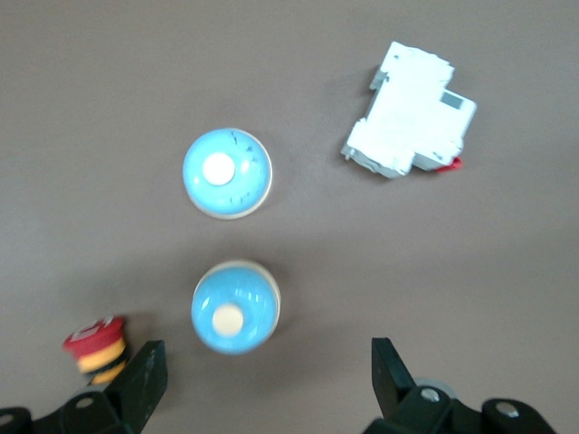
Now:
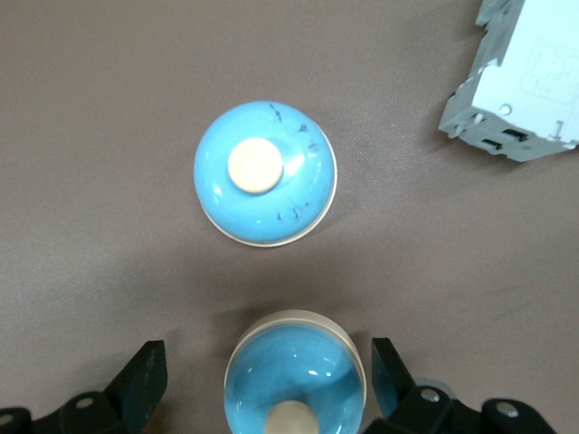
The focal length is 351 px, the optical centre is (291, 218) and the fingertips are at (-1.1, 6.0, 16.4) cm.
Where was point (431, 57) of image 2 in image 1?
[340, 106]
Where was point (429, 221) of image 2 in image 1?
[329, 210]
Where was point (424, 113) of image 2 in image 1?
[332, 141]
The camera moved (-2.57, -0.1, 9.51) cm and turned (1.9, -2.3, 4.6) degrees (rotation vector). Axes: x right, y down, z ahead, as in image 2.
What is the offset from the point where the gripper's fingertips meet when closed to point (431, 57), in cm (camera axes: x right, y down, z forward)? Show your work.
In image 1: (340, 106)
Lens distortion: small
With the camera's turn undone = (340, 106) rotated by (-1.9, 2.3, -4.6) degrees = (345, 114)
Shift in x = 345 - 431 = -86 px
Pixels from centre = 345 - 291 = 54 px
Depth = (focal length * move right - pixels from centre * move ahead) / shift = (351 * (-2.57) - 54 * 9.51) / (-86) = (-902.07 - 513.54) / (-86) = -1415.61 / (-86) = 16.5 cm
Right of the camera = (x - centre x) * depth / focal length = (431 - 291) * 16.5 / 351 = 6.6 cm
Down from the camera = (y - centre y) * depth / focal length = (57 - 218) * 16.5 / 351 = -7.6 cm
From the fingertips = (right, down, depth) - fingertips = (6.6, -7.6, 16.5) - (-1.1, 6.0, 16.4) = (7.7, -13.6, 0.1) cm
Would closing now pinch that exact spot? no
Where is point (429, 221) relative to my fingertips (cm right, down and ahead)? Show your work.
In image 1: (329, 210)
Lens distortion: small
With the camera's turn undone = (329, 210) rotated by (-1.9, 2.3, -4.6) degrees = (343, 218)
Shift in x = 343 - 429 = -86 px
Pixels from centre = 343 - 291 = 52 px
Depth = (focal length * move right - pixels from centre * move ahead) / shift = (351 * (-2.57) - 52 * 9.51) / (-86) = (-902.07 - 494.52) / (-86) = -1396.59 / (-86) = 16.2 cm
Right of the camera = (x - centre x) * depth / focal length = (429 - 291) * 16.2 / 351 = 6.4 cm
Down from the camera = (y - centre y) * depth / focal length = (221 - 218) * 16.2 / 351 = 0.1 cm
From the fingertips = (right, down, depth) - fingertips = (6.4, 0.1, 16.2) - (-1.1, 6.0, 16.4) = (7.5, -5.9, -0.2) cm
Would closing now pinch that exact spot? no
